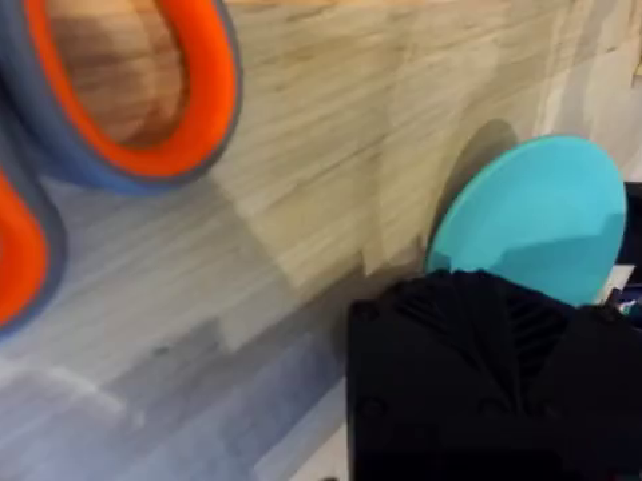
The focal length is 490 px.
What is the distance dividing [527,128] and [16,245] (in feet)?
0.810

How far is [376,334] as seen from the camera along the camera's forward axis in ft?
0.492

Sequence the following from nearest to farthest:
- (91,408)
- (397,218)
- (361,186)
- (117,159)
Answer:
(117,159) < (91,408) < (361,186) < (397,218)

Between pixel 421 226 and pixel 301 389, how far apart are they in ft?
0.244

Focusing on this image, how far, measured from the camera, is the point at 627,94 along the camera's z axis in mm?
432

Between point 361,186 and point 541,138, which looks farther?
point 541,138

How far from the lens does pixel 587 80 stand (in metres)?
0.320

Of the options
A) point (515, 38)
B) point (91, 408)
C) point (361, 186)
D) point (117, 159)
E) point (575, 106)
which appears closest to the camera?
point (117, 159)

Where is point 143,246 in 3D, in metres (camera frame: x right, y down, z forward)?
(-0.036, 0.001, 0.100)

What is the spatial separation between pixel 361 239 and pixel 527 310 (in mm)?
63

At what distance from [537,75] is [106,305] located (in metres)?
0.233

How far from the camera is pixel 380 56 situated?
0.467ft

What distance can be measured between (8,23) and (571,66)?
30.1 cm

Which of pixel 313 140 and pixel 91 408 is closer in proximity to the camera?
pixel 91 408

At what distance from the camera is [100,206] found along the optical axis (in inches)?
3.58

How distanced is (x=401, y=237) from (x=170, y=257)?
98 millimetres

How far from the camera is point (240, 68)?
92 millimetres

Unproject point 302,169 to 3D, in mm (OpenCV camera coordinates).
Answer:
(-5, -19, 130)

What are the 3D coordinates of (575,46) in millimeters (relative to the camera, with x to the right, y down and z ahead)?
(148, -113, 280)

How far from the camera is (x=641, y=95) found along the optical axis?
1.598 feet

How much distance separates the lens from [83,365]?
9.6cm

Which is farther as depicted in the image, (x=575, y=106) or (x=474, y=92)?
(x=575, y=106)

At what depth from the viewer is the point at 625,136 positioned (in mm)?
475
